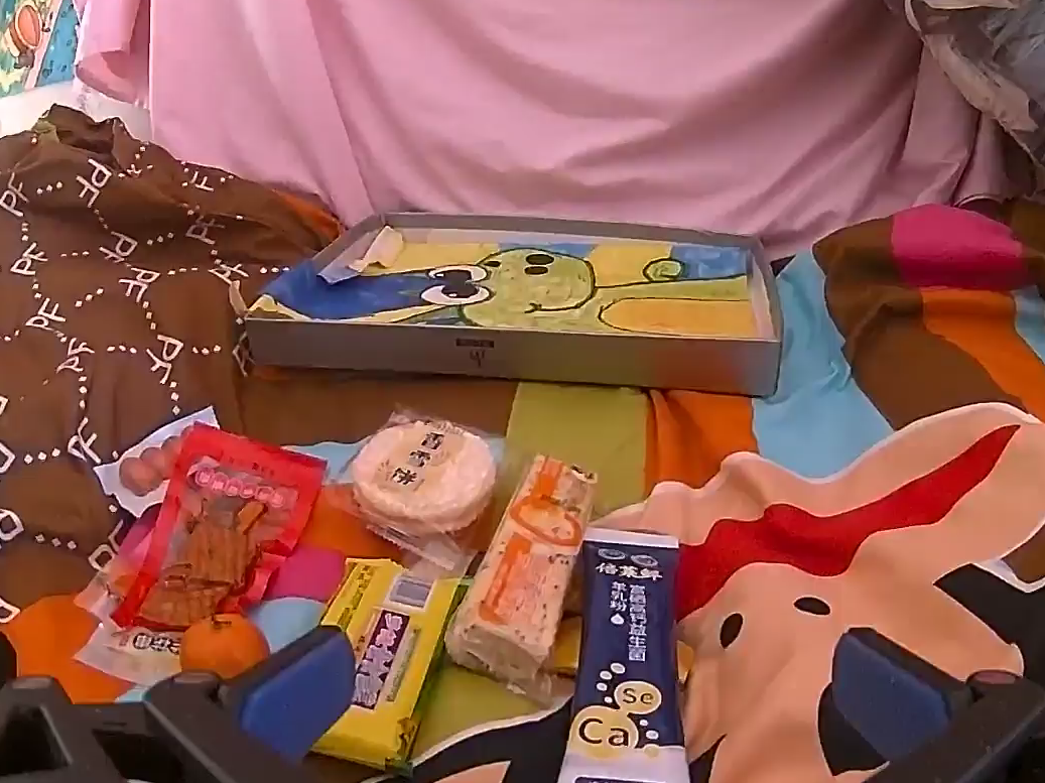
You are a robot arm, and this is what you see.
1. Would the rice bar near (532, 591) have to shift left in the image to move horizontally toward the red packet near (225, 545)?
(A) no
(B) yes
B
2. Is a rightward move in the image the correct choice for getting from the round rice cracker pack to the red packet near (225, 545)?
(A) no
(B) yes
A
3. If a robot misplaced the navy stick sachet near (625, 681) onto the round rice cracker pack's location, which direction in the image fixes it, left or right?
(A) right
(B) left
A
